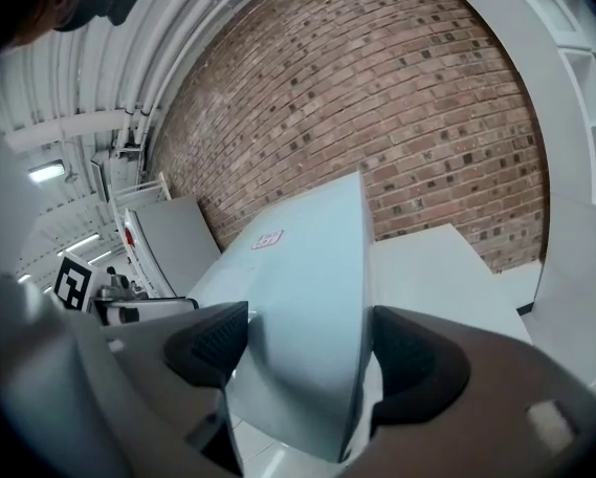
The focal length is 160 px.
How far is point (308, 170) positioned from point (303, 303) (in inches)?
28.73

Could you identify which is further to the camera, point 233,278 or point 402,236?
point 402,236

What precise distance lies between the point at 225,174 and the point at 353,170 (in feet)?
2.753

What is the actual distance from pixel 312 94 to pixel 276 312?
2.734ft

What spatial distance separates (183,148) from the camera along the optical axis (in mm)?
1129

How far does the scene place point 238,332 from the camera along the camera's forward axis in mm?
81

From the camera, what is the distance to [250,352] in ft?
0.273

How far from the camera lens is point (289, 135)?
68.7 centimetres

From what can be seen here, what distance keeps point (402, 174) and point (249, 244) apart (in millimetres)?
655

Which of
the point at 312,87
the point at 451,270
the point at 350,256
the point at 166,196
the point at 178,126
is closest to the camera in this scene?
the point at 350,256

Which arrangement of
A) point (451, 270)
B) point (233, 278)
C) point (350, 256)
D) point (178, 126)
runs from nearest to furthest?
point (350, 256) < point (233, 278) < point (451, 270) < point (178, 126)

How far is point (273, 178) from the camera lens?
82.8cm

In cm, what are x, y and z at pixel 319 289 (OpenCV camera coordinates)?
(1.3, 3.0, 9.1)

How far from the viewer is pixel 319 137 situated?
627mm

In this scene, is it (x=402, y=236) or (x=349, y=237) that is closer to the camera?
(x=349, y=237)

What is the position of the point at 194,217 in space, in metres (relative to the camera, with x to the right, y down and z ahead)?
(-0.826, -0.161, 1.139)

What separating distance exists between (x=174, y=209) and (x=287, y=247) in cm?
129.8

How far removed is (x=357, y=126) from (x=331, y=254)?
678 mm

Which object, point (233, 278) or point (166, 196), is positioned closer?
point (233, 278)

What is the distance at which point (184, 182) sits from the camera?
130.0 cm

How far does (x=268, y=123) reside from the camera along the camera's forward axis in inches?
27.72

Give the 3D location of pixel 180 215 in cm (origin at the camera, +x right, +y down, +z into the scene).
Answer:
(-89.2, -16.7, 105.3)

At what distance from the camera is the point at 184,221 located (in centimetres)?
107.2
